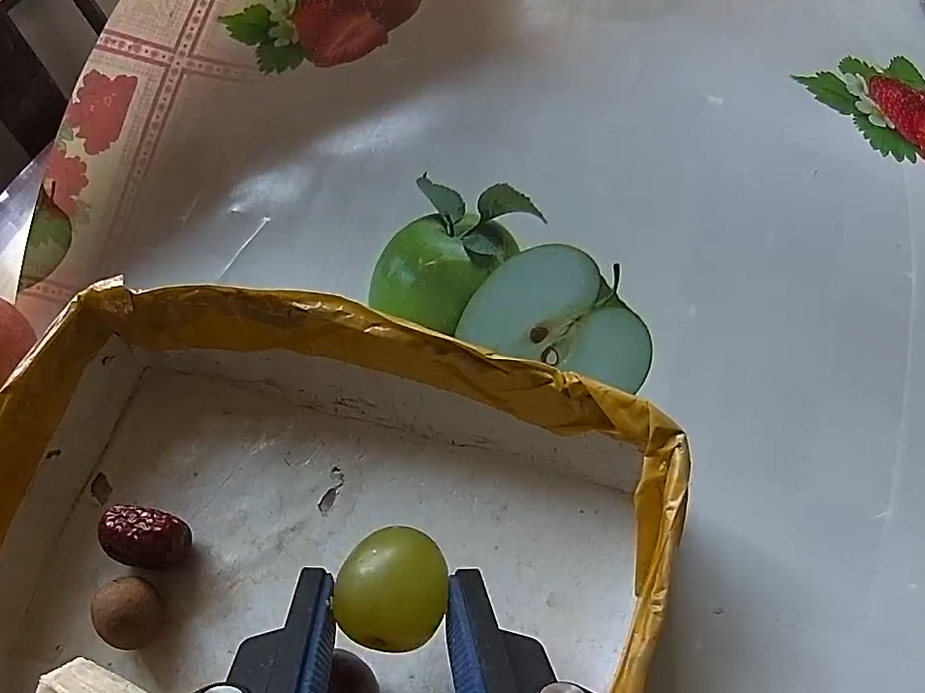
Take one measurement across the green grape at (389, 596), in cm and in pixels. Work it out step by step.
True span: about 2.6 cm
Edges: (379, 650), (404, 526)
Span in pixels = sqrt((404 - 379)^2 + (650 - 526)^2) = 126 px
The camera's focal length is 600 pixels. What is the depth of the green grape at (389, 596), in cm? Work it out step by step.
Distance = focal length * true span / span in pixels = 600 * 2.6 / 126 = 12.4 cm
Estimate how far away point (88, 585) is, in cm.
17.5
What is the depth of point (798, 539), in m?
0.12
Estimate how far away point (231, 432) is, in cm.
18.3
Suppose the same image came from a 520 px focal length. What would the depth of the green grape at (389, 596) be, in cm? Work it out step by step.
Distance = focal length * true span / span in pixels = 520 * 2.6 / 126 = 10.7 cm
